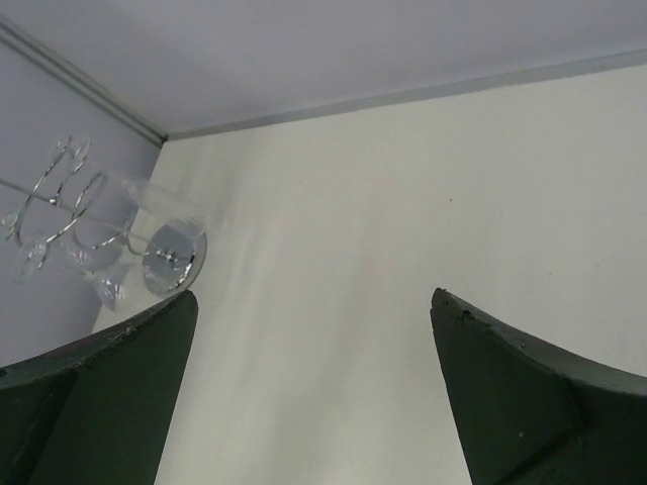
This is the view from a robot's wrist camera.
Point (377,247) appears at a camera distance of 52 centimeters.
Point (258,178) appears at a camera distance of 69 centimeters.
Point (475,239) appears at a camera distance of 46 centimeters.
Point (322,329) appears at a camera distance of 52 centimeters.
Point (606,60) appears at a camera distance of 47 centimeters.
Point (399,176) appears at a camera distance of 55 centimeters.
